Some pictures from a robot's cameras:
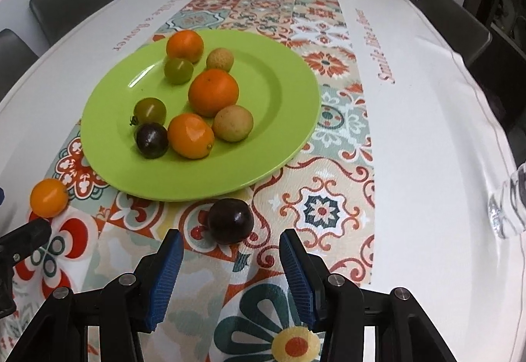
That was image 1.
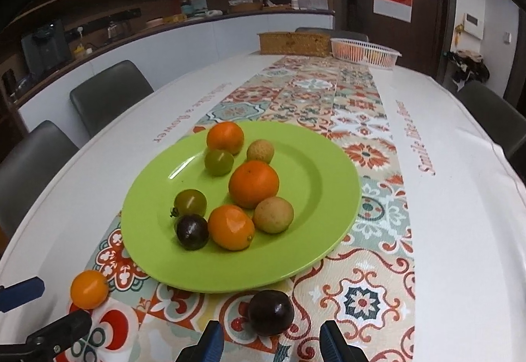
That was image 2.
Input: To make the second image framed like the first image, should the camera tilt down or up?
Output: down
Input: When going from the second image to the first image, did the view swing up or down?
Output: down
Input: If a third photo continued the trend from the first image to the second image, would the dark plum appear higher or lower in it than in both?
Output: lower
